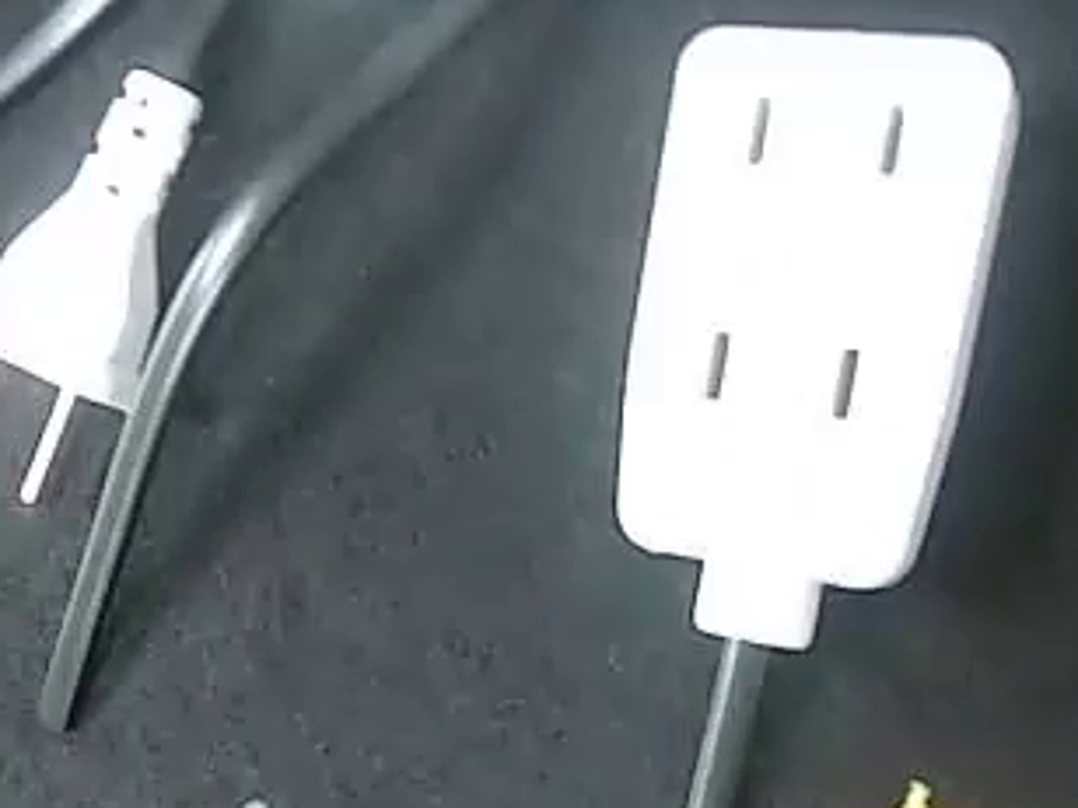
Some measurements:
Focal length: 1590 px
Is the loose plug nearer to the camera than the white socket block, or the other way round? the white socket block
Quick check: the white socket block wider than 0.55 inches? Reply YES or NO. YES
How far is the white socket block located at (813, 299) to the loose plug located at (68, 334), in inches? approx. 3.4 inches
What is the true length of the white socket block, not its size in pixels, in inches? approx. 2.3 inches
